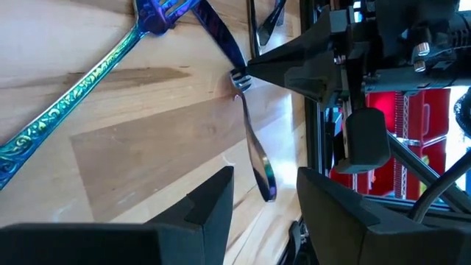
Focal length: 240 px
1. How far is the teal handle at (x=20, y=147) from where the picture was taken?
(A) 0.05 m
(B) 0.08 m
(B) 0.08 m
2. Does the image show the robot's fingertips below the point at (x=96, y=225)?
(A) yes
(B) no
(B) no
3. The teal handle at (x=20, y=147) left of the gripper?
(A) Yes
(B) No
(A) Yes
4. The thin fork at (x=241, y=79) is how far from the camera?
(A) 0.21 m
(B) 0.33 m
(A) 0.21 m
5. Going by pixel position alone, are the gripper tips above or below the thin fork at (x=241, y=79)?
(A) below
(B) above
(A) below
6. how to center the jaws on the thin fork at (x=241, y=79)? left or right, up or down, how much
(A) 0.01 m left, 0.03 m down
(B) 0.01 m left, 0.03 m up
(B) 0.01 m left, 0.03 m up
